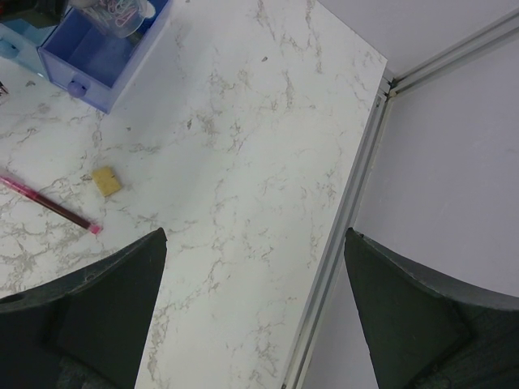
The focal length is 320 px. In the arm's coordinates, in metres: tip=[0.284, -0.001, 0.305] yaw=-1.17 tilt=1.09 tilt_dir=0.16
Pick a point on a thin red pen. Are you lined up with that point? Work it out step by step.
Thin red pen: pixel (45, 204)
Going straight down, the gripper lands at: (163, 248)
Error right in the image ≈ -0.133 m
Error up in the image ≈ 0.049 m
Image right, in the arm's axes = (cos(yaw), sin(yaw)) = (cos(-1.17), sin(-1.17)) = (0.390, -0.921)
Image up, in the arm's axes = (-sin(yaw), cos(yaw)) = (0.921, 0.390)
Move = error right × image right + error up × image up = -0.133 × (0.390, -0.921) + 0.049 × (0.921, 0.390) = (-0.007, 0.142) m
Target = tip + move = (0.284, -0.001) + (-0.007, 0.142) = (0.277, 0.141) m
Distance to move = √((-0.007)² + 0.142²) = 0.142 m
Lined up (within 0.02 m)? 0.142 ≥ 0.02, so no
